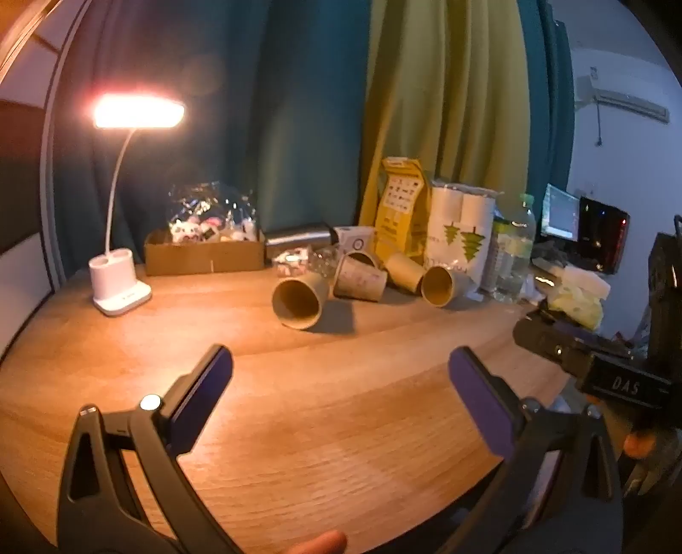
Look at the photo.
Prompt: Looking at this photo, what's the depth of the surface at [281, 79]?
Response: 43.7cm

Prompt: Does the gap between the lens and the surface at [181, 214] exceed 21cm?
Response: yes

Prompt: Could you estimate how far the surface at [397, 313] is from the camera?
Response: 42.7cm

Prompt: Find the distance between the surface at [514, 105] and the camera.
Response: 64.0cm

